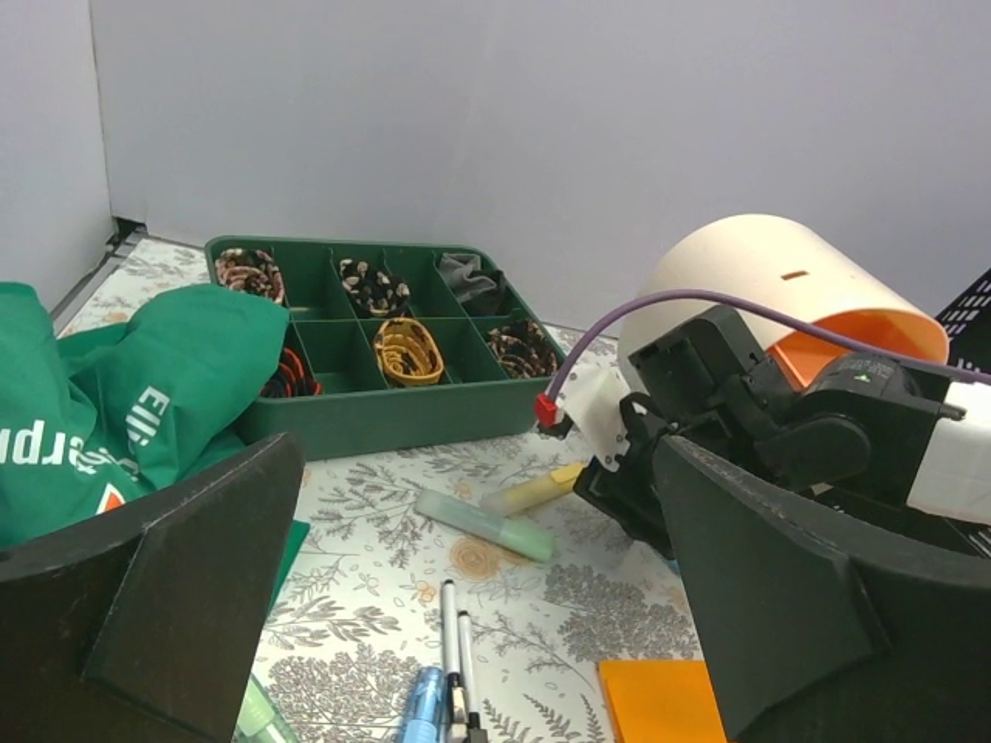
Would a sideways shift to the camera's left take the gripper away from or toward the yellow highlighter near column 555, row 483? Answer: Away from.
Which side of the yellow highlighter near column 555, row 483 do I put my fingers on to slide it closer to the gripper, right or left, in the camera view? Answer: Right.
